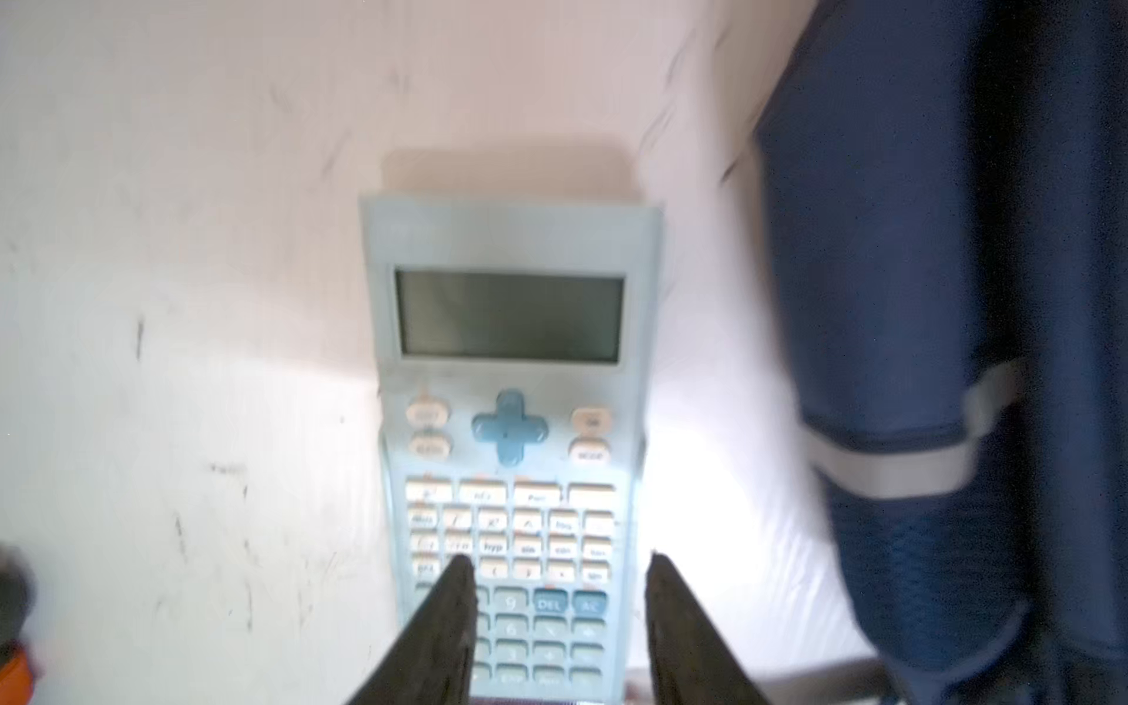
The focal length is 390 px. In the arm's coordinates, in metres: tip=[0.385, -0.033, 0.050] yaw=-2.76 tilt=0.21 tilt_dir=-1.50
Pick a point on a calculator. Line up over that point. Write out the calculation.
Calculator: at (514, 292)
Spot straight below the gripper: (558, 515)
Gap right in the picture ≈ -0.010 m
Gap up in the picture ≈ 0.061 m
Picture right, in the arm's axes = (cos(yaw), sin(yaw)) = (cos(-2.76), sin(-2.76)) = (-0.928, -0.372)
Picture up, in the arm's axes = (-sin(yaw), cos(yaw)) = (0.372, -0.928)
Move = gap right * picture right + gap up * picture up = -0.010 * (-0.928, -0.372) + 0.061 * (0.372, -0.928) = (0.032, -0.053) m
Goal = tip + move = (0.385, -0.033) + (0.032, -0.053) = (0.417, -0.086) m
Distance to move = sqrt(0.032^2 + (-0.053)^2) = 0.062 m
Lined up already (within 0.02 m)? 0.062 >= 0.02, so no
